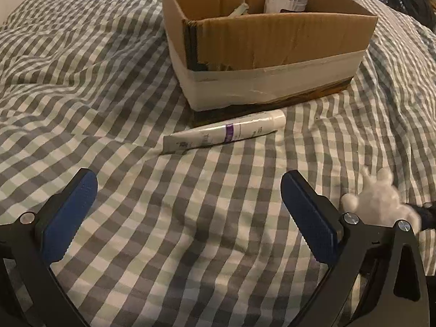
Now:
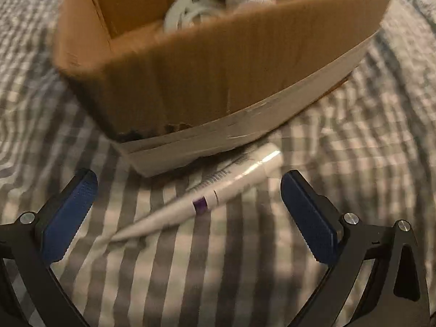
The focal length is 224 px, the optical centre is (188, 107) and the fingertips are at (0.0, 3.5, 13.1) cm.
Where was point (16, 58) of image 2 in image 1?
[96, 33]
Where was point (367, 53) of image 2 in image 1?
[363, 70]
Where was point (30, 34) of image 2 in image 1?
[107, 19]
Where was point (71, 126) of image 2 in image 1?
[143, 82]
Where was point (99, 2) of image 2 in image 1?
[178, 4]
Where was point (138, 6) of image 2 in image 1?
[199, 15]
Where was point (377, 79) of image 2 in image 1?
[370, 90]
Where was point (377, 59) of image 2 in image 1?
[372, 77]
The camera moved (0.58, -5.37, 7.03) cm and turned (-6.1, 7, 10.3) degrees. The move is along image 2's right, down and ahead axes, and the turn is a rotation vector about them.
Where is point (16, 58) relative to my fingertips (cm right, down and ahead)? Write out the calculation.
Same point in image 1: (96, 33)
Lens distortion: too large to triangulate
Depth by eye ≈ 19.0 cm
Right of the camera ≈ -19.2 cm
Down from the camera ≈ -5.4 cm
From the fingertips = (right, down, depth) - fingertips = (-19.2, -5.4, 19.0) - (0.0, 3.5, 13.1) = (-19.2, -8.9, 5.9) cm
Would the fingertips close on that exact spot? no
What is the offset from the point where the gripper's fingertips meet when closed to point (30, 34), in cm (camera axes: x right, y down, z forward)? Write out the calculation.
Same point in image 1: (107, 19)
Lens distortion: too large to triangulate
Depth by eye ≈ 22.3 cm
Right of the camera ≈ -20.3 cm
Down from the camera ≈ -9.3 cm
From the fingertips = (right, down, depth) - fingertips = (-20.3, -9.3, 22.3) - (0.0, 3.5, 13.1) = (-20.3, -12.8, 9.2) cm
Would the fingertips close on that exact spot? no
